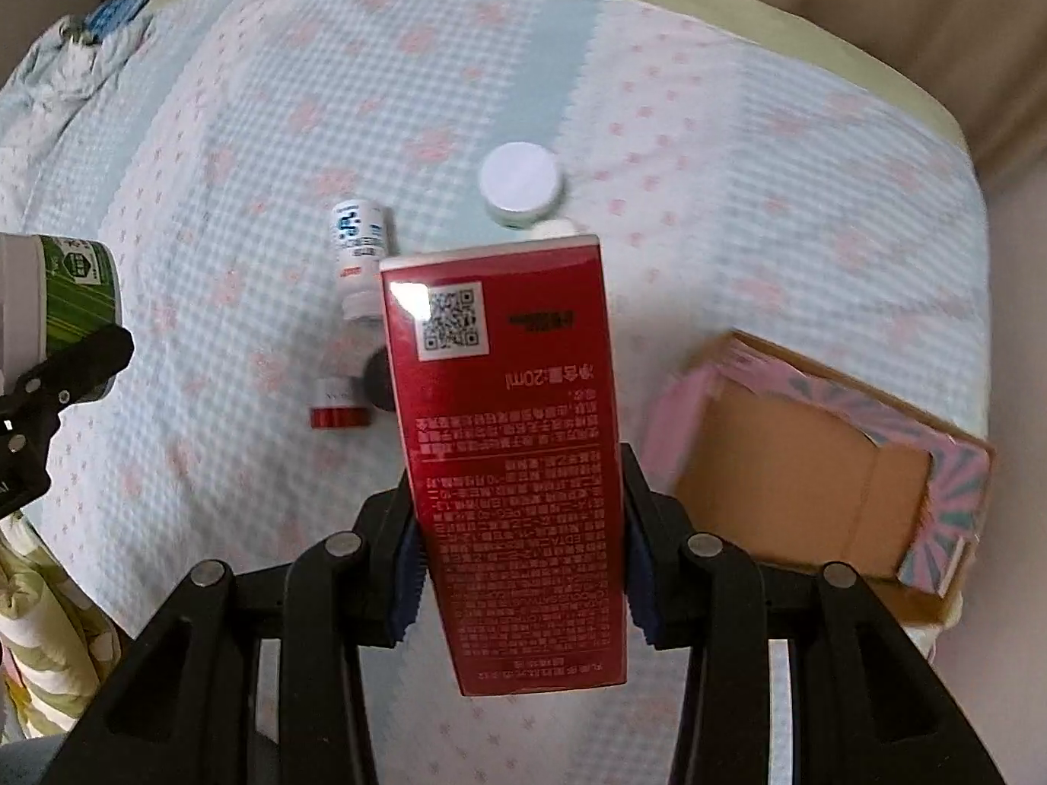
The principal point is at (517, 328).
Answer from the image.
Hey, could you tell me where the small capped tube sits relative to the gripper camera? Give me x, y, z in cm, with the axes defined as x forward, y right, z down.
Answer:
(33.8, -13.7, 5.0)
I need the 3D location of the small bottle in the camera's coordinate frame (x forward, y right, z down). What is it in cm?
Answer:
(35.9, -12.8, -7.0)
Tell me the coordinates of the capped jar in the camera's frame of reference, where the axes are x forward, y right, z down, in cm.
Answer:
(36.3, 0.5, -12.5)
